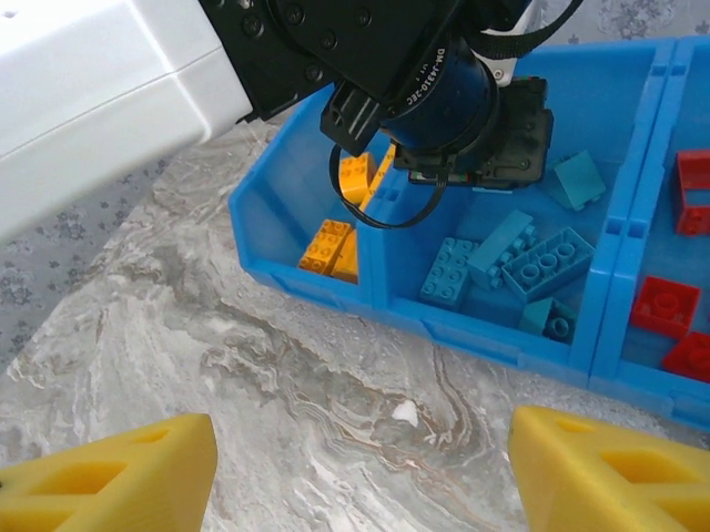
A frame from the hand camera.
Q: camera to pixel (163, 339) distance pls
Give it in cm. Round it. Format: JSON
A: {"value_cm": 48}
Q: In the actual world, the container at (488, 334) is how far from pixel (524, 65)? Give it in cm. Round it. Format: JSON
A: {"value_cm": 23}
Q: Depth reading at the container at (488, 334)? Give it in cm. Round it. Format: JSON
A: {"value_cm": 29}
